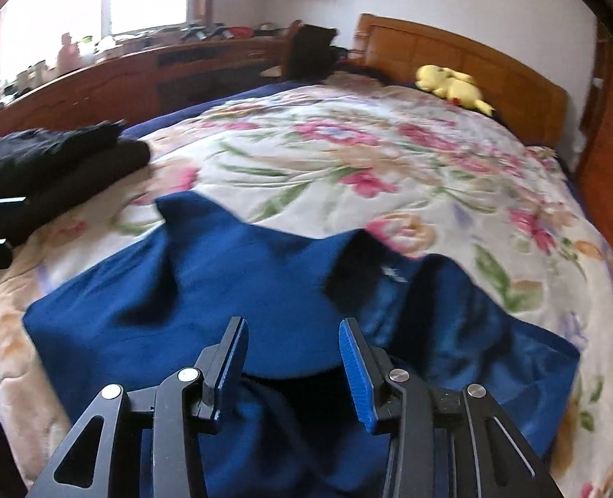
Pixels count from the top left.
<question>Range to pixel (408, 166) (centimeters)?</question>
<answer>about 58.1 centimeters</answer>
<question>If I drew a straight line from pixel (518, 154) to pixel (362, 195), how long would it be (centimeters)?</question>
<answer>about 101.2 centimeters</answer>
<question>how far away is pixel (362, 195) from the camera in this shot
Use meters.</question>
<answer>about 0.466 meters</answer>
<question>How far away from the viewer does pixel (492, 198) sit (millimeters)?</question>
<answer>about 525 millimeters</answer>
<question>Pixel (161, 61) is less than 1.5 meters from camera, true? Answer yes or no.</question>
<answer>yes</answer>
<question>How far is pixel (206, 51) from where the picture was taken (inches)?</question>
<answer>about 40.6 inches</answer>
